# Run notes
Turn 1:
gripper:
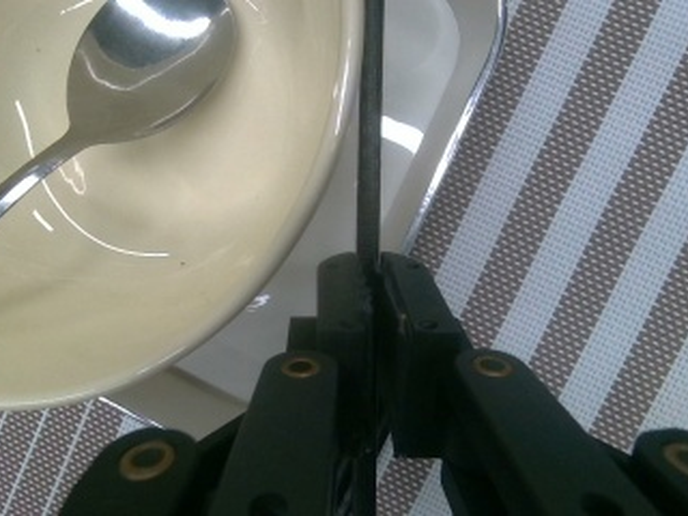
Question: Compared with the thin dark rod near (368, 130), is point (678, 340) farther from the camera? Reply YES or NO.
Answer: YES

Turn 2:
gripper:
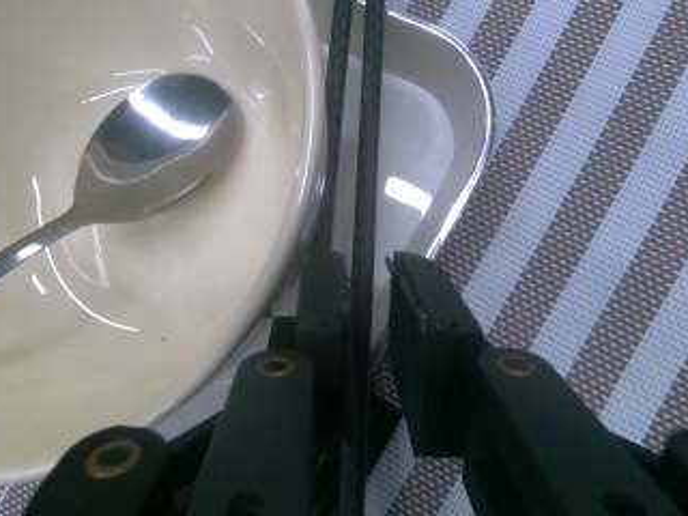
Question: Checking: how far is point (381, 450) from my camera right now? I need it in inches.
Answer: 5.1 in

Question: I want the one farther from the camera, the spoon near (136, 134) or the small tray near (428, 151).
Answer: the small tray

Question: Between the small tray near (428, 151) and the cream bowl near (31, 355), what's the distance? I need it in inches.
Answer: 4.8 in

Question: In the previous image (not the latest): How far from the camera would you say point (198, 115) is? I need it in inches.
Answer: 4.9 in

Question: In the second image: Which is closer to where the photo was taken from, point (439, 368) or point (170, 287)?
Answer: point (439, 368)

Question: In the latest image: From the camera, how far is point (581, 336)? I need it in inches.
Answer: 5.1 in

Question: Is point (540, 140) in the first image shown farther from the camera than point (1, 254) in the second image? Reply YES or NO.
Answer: YES

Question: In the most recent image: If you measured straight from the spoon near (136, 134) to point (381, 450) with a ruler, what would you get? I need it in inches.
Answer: 4.2 in

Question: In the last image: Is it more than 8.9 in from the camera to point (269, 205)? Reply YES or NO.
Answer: NO

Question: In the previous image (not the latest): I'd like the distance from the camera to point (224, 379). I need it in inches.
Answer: 5.5 in

